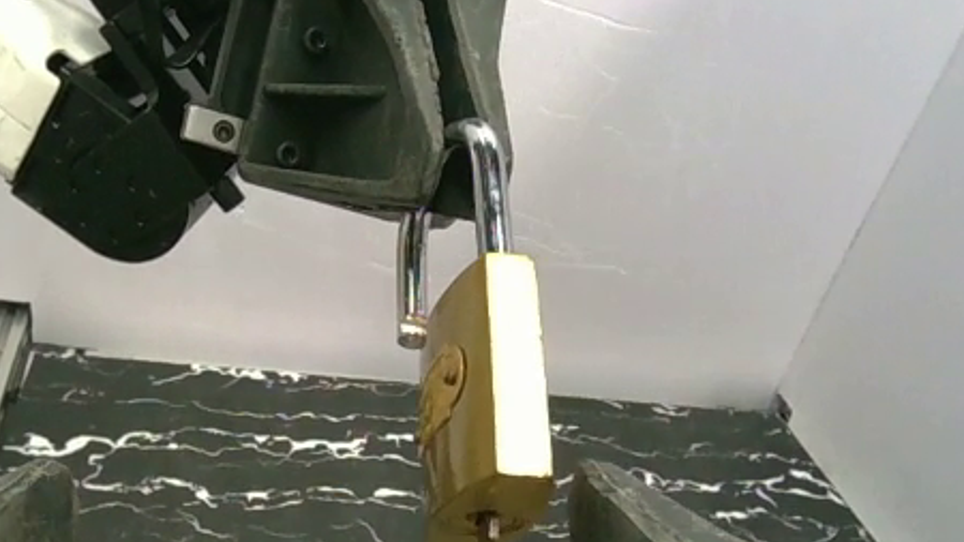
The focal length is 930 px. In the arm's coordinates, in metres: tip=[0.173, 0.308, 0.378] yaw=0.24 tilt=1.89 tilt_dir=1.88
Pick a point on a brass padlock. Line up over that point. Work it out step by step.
Brass padlock: pixel (485, 414)
Spot straight below the gripper: below the picture
Gap right in the picture ≈ 0.022 m
Gap up in the picture ≈ -0.001 m
Picture right, in the arm's axes = (cos(yaw), sin(yaw)) = (cos(0.24), sin(0.24)) = (0.971, 0.238)
Picture up, in the arm's axes = (-sin(yaw), cos(yaw)) = (-0.238, 0.971)
Move = gap right × picture right + gap up × picture up = 0.022 × (0.971, 0.238) + (-0.001) × (-0.238, 0.971) = (0.022, 0.004) m
Target = tip + move = (0.173, 0.308) + (0.022, 0.004) = (0.195, 0.312) m
Length of the move = √(0.022² + 0.004²) = 0.022 m
Already lined up (within 0.02 m)? 0.022 ≥ 0.02, so no
